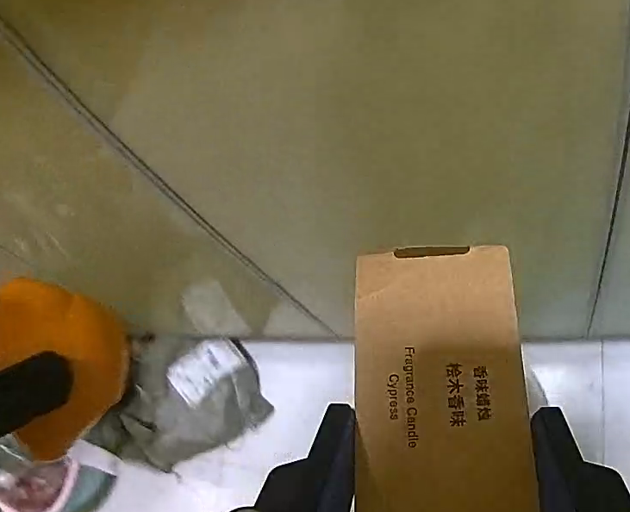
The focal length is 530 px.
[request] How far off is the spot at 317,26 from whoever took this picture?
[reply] ~24.0 centimetres
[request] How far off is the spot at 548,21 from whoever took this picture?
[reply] ~20.8 centimetres
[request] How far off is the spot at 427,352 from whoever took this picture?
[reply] ~11.4 centimetres
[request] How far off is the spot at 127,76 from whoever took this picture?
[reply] ~29.2 centimetres
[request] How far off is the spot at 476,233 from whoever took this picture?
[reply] ~40.9 centimetres
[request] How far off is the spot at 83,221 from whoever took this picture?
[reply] ~49.3 centimetres
